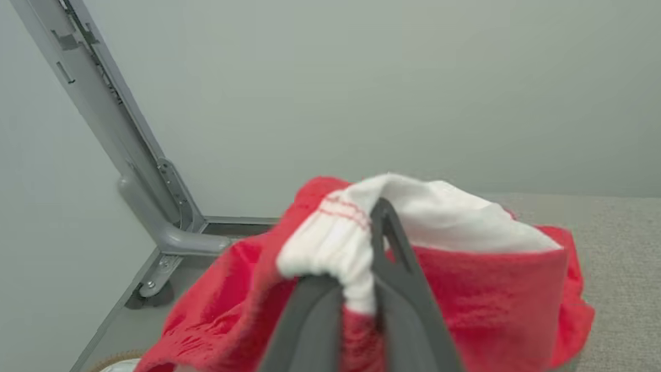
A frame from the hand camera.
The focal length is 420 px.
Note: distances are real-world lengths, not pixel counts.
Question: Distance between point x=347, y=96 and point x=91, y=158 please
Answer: 44.0 cm

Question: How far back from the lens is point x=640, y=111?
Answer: 54.3 cm

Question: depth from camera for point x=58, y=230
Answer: 64.5 cm

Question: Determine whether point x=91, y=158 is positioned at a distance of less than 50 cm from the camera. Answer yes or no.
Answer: no

